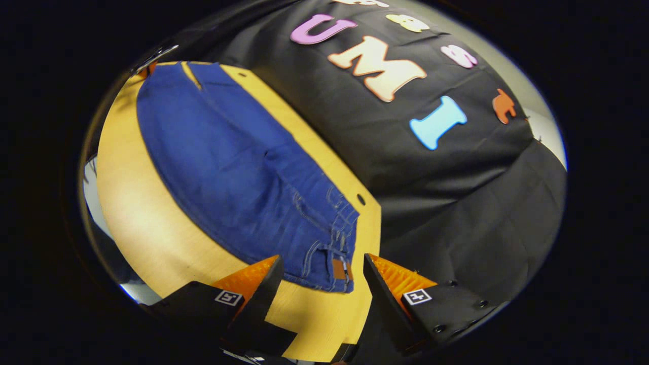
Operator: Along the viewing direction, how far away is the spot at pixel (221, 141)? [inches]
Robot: 9.4 in
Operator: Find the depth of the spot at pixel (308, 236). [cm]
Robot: 27.0 cm
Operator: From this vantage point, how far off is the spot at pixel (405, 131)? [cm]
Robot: 50.1 cm
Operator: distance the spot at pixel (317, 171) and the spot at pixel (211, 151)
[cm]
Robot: 26.8 cm
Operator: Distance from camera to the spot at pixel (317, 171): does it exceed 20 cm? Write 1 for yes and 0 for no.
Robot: 1
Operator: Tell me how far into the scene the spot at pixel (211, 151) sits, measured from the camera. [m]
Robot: 0.213 m
